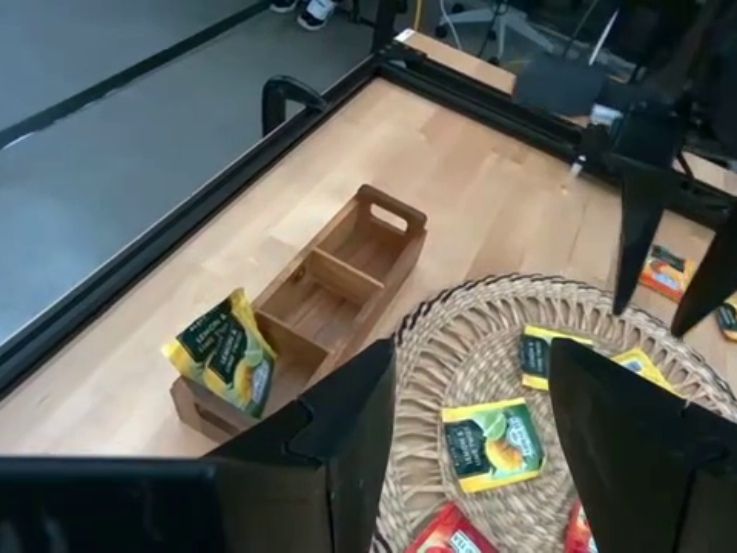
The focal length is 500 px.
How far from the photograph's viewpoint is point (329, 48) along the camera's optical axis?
7.931ft

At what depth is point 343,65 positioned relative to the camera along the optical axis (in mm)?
2332

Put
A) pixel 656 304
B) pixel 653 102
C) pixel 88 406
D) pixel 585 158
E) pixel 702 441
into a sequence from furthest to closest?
pixel 585 158 > pixel 656 304 > pixel 88 406 > pixel 653 102 > pixel 702 441

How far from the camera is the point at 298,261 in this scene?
42.0 centimetres

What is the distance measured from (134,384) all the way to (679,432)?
390mm

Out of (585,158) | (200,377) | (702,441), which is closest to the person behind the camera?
(702,441)

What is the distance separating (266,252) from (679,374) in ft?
1.371

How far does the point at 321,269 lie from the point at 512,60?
2491 millimetres

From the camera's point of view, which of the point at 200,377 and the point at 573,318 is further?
the point at 573,318

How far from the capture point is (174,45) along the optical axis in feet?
7.258

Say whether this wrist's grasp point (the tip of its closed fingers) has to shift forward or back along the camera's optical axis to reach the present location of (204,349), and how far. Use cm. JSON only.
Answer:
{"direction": "forward", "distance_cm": 23.2}

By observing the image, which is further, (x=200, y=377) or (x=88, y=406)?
(x=88, y=406)

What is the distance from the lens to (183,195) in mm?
1660

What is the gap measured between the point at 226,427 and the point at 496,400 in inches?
8.53

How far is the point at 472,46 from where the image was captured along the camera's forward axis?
250.1cm

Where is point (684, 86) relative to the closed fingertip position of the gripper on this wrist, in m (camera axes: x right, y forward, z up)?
(0.102, 0.074, 0.094)

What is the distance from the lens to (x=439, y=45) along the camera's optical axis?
79.4 cm

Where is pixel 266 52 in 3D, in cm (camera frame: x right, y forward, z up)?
(-45.3, 229.4, 100.6)

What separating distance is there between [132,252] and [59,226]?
4.200ft

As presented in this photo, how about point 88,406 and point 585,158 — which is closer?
point 88,406

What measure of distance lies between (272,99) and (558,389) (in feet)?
1.966

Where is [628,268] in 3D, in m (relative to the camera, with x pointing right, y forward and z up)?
(0.119, 0.216, 0.004)

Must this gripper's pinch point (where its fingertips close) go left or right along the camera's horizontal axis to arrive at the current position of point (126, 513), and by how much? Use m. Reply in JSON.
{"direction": "left", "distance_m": 0.038}

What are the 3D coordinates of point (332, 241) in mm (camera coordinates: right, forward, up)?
(-31, 457, 31)

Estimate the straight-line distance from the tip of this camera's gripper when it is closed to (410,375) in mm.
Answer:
316

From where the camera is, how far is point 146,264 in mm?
444

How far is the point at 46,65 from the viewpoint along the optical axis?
6.485ft
